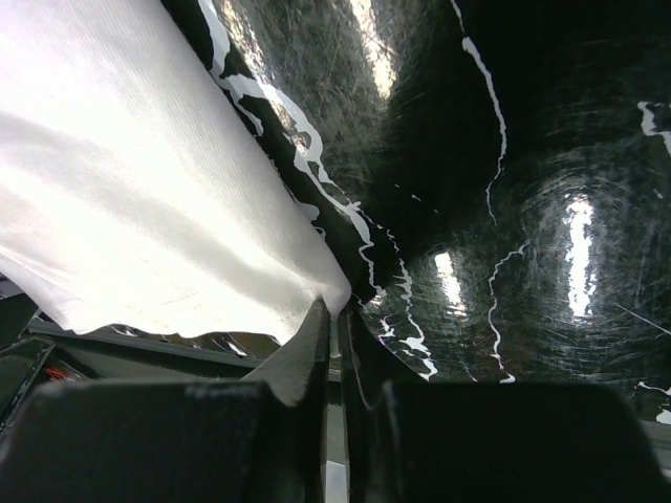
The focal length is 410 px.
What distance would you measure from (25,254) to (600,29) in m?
0.252

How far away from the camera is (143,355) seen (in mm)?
321

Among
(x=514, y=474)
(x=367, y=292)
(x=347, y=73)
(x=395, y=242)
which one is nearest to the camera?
(x=514, y=474)

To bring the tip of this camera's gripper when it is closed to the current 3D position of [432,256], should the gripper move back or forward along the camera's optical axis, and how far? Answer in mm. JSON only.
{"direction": "back", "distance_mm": 34}

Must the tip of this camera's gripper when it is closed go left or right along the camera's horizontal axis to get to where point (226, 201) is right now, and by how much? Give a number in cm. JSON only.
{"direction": "left", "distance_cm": 3.0}

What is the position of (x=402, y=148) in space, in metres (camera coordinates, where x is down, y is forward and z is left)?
(-0.024, 0.092, -0.014)

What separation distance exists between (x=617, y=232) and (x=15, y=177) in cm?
19.8

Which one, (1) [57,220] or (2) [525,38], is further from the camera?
(1) [57,220]

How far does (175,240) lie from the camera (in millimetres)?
147

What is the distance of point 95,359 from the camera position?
0.372 m

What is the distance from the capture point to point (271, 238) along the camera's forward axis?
0.405 ft

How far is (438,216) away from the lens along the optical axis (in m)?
0.103

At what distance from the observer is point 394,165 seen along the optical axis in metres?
0.096

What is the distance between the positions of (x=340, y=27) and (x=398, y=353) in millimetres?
69

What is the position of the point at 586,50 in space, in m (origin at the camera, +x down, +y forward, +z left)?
(-0.033, 0.066, -0.040)

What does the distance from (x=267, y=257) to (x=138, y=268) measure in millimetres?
82

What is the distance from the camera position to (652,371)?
0.391 ft

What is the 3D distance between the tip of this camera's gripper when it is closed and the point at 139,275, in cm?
9.7

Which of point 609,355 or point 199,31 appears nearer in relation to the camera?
point 199,31

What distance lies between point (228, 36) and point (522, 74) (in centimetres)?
5.9

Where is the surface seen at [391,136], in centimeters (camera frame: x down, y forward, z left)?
(-2.6, 9.1, -1.1)

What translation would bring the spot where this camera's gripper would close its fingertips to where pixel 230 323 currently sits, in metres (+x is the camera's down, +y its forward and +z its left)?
(0.012, 0.040, 0.049)

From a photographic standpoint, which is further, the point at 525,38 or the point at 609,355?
the point at 609,355

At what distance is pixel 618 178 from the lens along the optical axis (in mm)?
80

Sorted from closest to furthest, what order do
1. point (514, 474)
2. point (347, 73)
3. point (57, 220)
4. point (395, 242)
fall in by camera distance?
1. point (514, 474)
2. point (347, 73)
3. point (395, 242)
4. point (57, 220)

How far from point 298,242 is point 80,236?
0.370ft

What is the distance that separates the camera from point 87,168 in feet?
0.438
